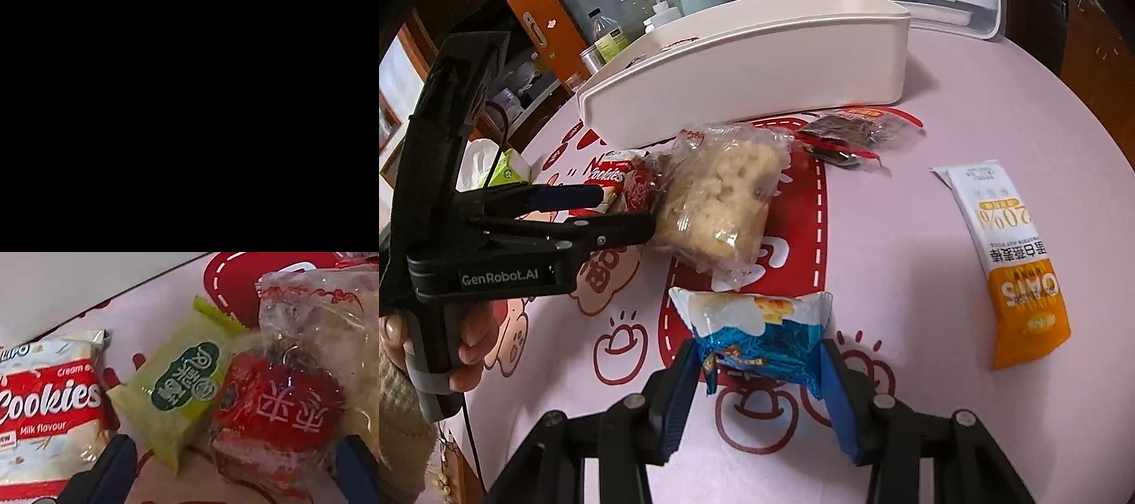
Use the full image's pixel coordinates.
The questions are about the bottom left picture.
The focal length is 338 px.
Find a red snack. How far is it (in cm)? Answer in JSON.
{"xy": [273, 416], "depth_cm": 11.0}
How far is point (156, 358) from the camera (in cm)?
14.7
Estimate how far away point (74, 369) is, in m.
0.14
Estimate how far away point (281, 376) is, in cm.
11.3
